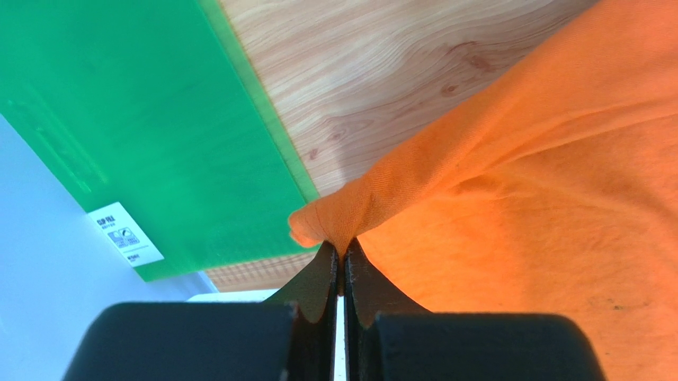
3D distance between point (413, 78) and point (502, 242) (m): 0.119
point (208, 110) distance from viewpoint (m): 0.240
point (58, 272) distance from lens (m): 0.312
